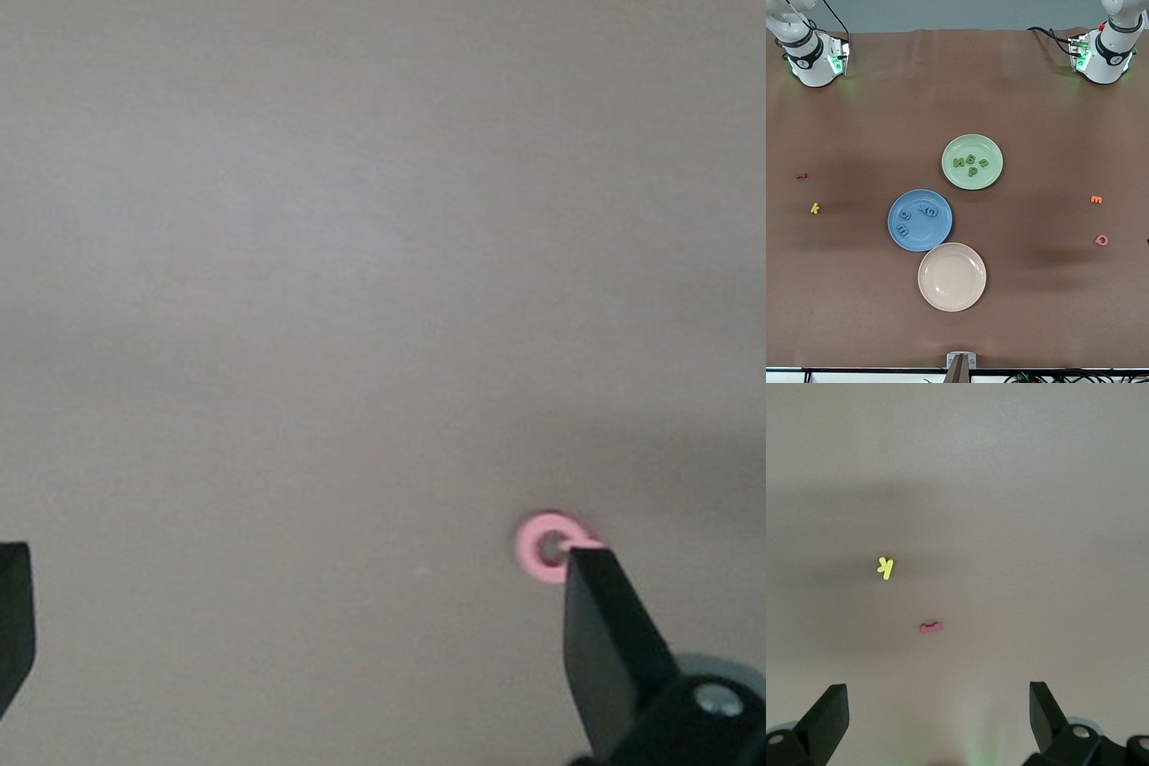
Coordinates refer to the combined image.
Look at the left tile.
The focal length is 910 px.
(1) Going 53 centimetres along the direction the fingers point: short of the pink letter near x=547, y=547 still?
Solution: no
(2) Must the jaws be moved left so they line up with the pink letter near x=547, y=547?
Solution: no
